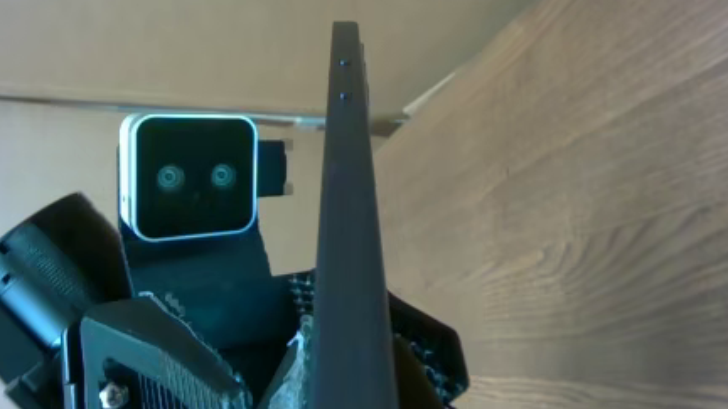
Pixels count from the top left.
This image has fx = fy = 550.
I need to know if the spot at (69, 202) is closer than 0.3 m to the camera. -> Yep
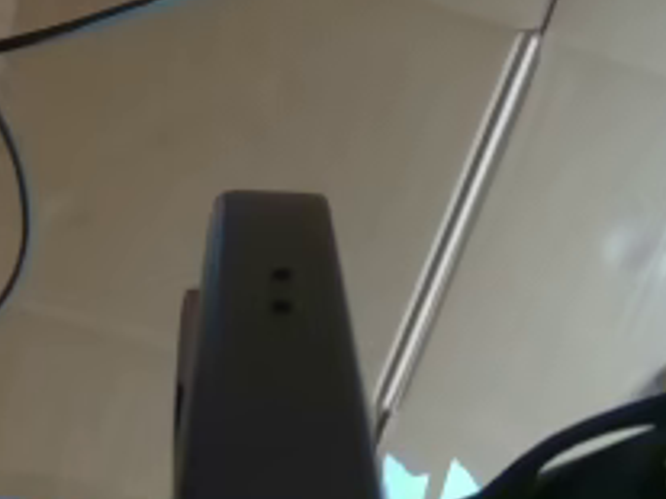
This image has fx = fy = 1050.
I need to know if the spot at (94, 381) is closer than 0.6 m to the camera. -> Nope
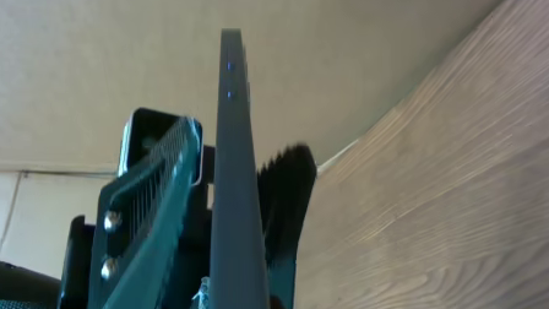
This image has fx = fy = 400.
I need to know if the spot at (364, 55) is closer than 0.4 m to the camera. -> Nope
